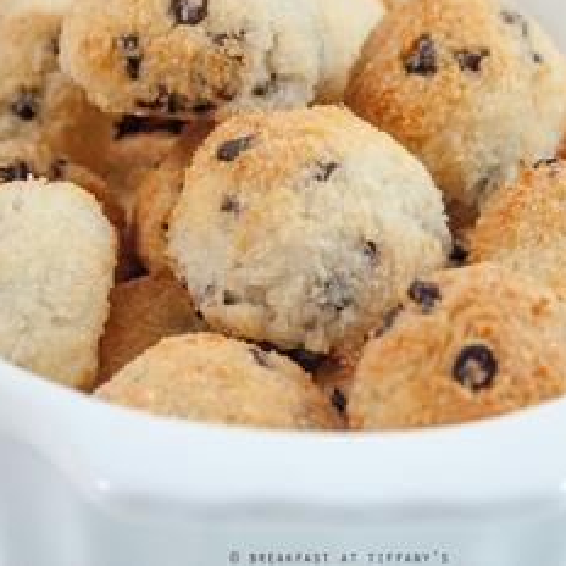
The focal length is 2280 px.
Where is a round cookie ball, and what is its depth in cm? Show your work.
Location: (303, 228)
Edges: (169, 240), (442, 213)
Size in pixels = sqrt((442 - 169)^2 + (240 - 213)^2) = 274 px
Physical size ≈ 4.1 cm
Depth = focal length * physical size / size in pixels = 2280 * 4.1 / 274 = 34.1 cm
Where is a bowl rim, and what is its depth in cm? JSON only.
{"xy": [313, 445], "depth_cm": 30.0}
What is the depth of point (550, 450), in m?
0.303
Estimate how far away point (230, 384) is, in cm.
32.1
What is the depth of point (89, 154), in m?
0.392
